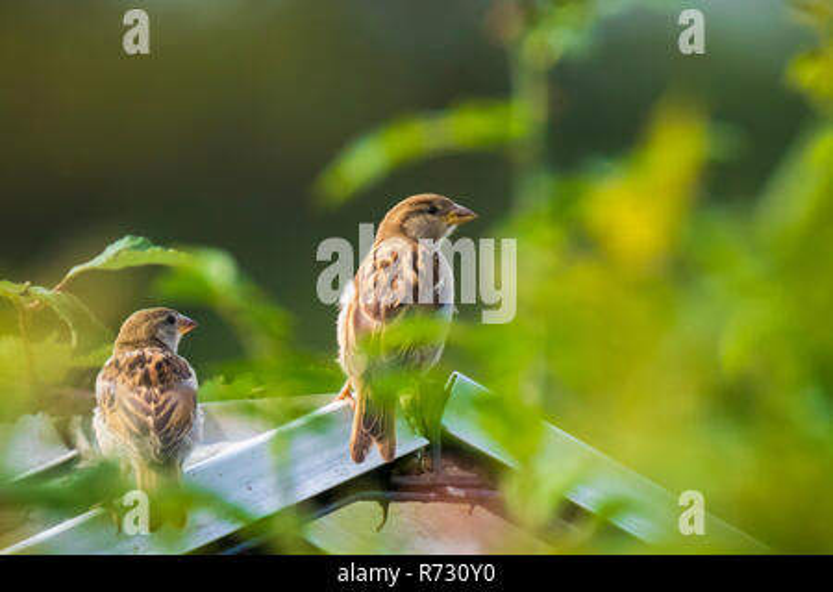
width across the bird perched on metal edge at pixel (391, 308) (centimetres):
5.9
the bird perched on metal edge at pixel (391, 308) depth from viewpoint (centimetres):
104.3
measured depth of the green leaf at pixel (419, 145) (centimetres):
76.4
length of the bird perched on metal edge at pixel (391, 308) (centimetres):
14.4
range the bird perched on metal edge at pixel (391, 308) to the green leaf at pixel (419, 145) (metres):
0.288
